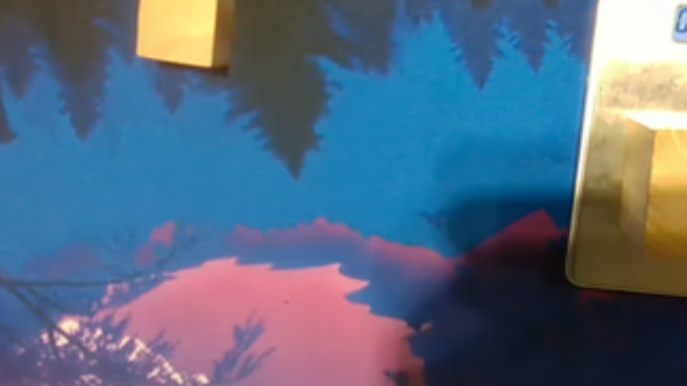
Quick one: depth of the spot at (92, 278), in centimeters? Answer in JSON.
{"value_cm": 43.7}

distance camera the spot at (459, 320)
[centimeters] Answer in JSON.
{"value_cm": 42.4}

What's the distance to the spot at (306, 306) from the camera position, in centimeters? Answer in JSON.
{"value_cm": 43.0}

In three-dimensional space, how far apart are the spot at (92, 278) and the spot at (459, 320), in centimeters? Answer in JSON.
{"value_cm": 16.1}

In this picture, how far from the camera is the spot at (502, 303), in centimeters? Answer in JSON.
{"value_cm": 42.1}

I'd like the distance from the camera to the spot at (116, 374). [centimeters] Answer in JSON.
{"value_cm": 44.2}

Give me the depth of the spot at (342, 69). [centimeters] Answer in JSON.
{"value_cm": 41.2}

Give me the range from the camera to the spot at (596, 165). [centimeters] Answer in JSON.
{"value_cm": 39.8}

